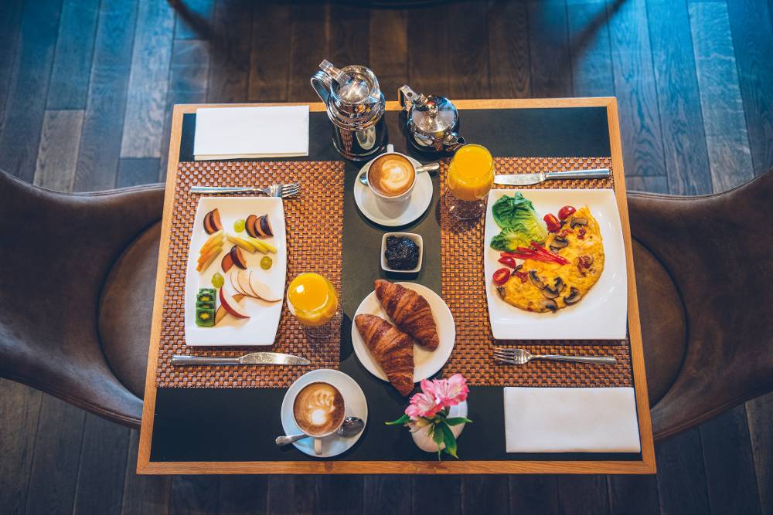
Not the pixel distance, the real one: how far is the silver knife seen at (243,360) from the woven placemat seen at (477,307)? 42.7 centimetres.
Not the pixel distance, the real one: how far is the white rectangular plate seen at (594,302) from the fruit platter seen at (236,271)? 64.1 centimetres.
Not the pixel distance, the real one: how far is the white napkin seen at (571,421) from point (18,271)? 103.4 centimetres.
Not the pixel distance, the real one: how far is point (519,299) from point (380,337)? 25.2 centimetres.
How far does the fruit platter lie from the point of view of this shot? 107.7 centimetres.
